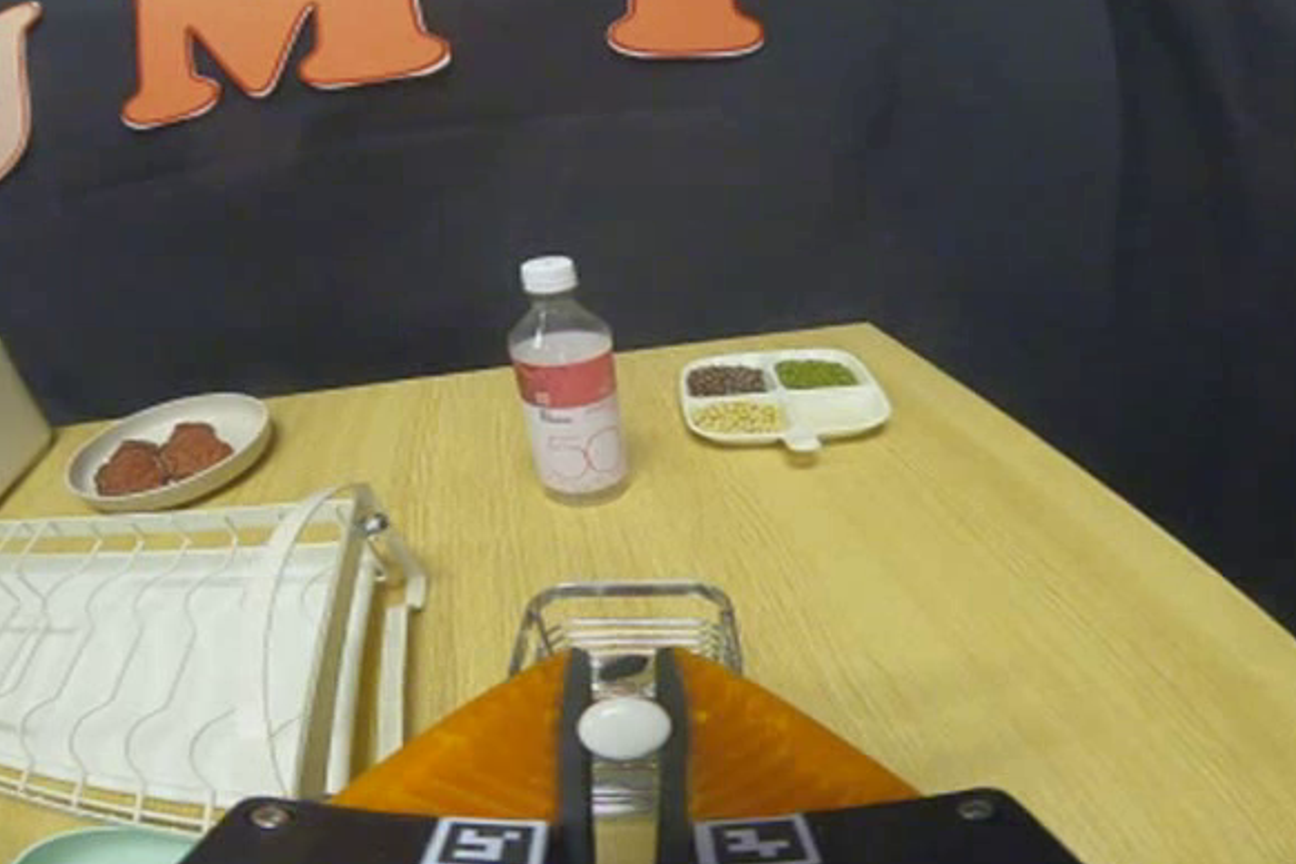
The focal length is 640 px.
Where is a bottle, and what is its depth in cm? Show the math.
Position in the image: (566, 372)
Endpoints: (540, 256), (596, 499)
Size in pixels = sqrt((596 - 540)**2 + (499 - 256)**2) = 249 px
Real size ~ 14.8 cm
Depth = focal length * real size / size in pixels = 640 * 14.8 / 249 = 38.0 cm
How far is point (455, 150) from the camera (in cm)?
49.9
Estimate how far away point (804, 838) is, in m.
0.068
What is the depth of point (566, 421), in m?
0.361
